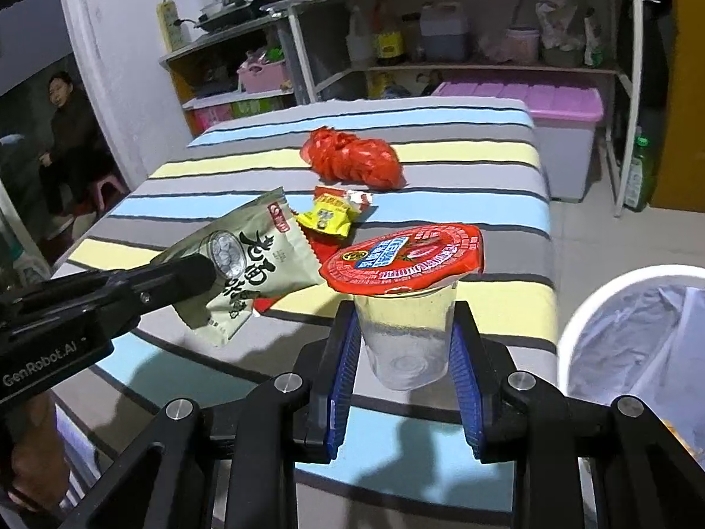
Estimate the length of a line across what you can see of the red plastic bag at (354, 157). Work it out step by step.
Actual size ≈ 4.6 cm
Endpoints: (349, 181), (359, 138)
Size in pixels = √((359 − 349)² + (181 − 138)²) = 44 px
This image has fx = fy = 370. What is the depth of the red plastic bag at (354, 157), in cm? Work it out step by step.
Distance = focal length × actual size ÷ size in pixels = 370 × 4.6 ÷ 44 = 38.7 cm
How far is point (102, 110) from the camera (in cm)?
110.0
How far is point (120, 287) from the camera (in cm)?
11.2
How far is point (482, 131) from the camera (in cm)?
42.4
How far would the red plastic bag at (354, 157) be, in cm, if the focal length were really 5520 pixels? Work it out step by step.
Distance = focal length × actual size ÷ size in pixels = 5520 × 4.6 ÷ 44 = 577.1 cm
